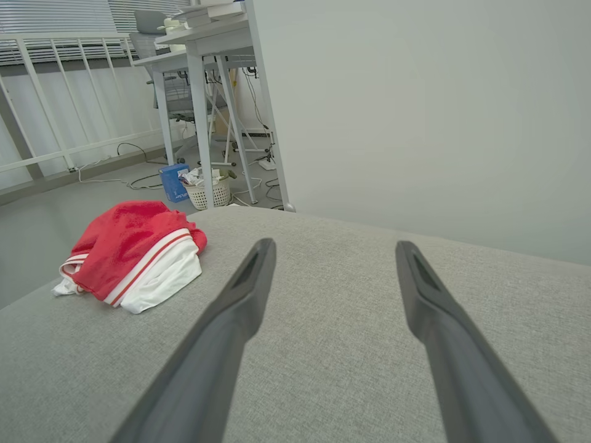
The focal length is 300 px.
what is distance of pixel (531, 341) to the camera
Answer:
9.1 inches
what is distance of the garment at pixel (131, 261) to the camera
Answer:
15.4 inches
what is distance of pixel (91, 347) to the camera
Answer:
13.0 inches
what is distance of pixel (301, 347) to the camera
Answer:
10.7 inches
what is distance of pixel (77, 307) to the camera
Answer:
15.7 inches
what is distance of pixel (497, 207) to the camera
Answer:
20.7 inches
